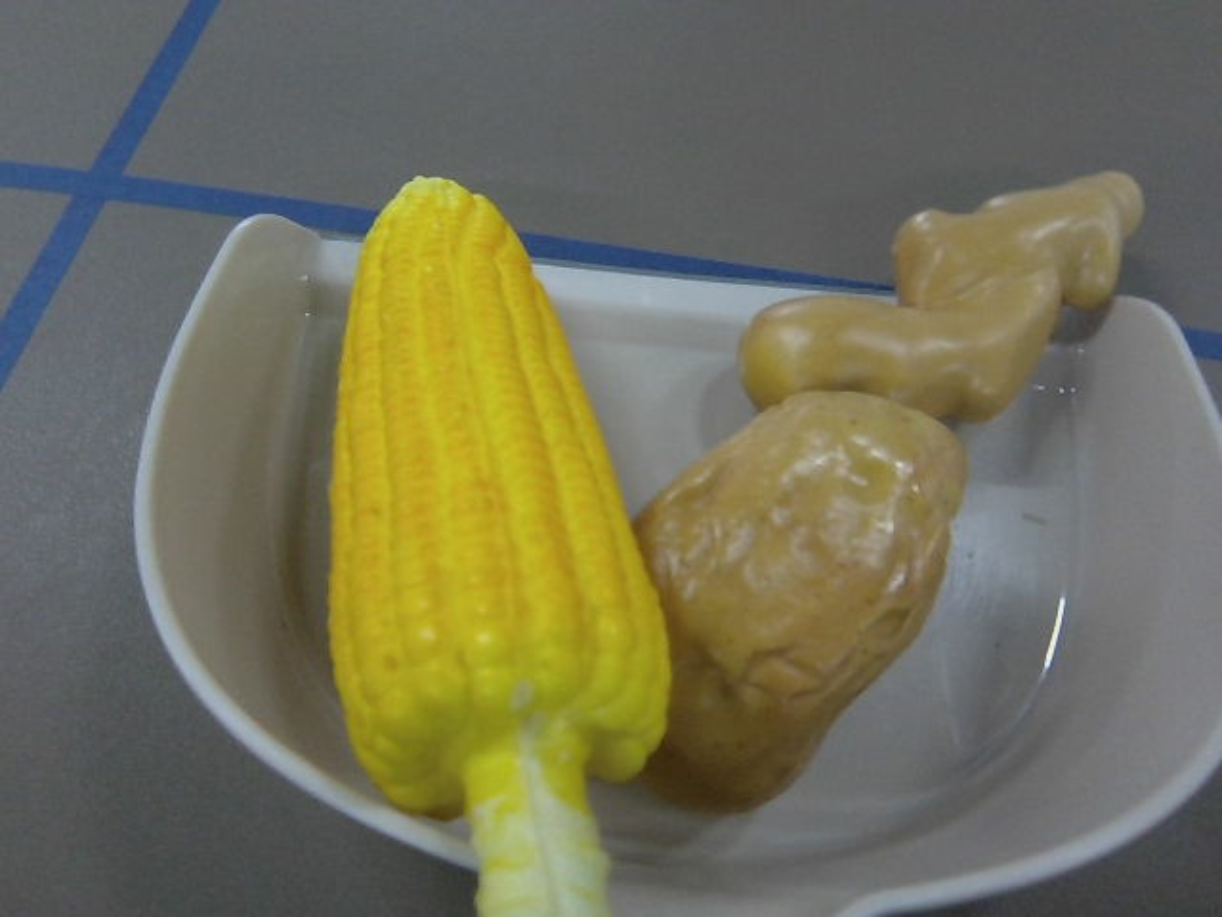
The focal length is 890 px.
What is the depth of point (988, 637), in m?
0.211
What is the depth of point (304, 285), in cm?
24.7
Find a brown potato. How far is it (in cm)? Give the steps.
Location: (795, 549)
Endpoints: (664, 491), (878, 673)
Apparent size = sqrt((878 - 664)^2 + (673 - 491)^2) = 281 px
Actual size ≈ 5.1 cm
Distance from the camera = focal length * actual size / apparent size = 890 * 5.1 / 281 = 16.2 cm
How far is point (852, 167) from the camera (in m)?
0.285
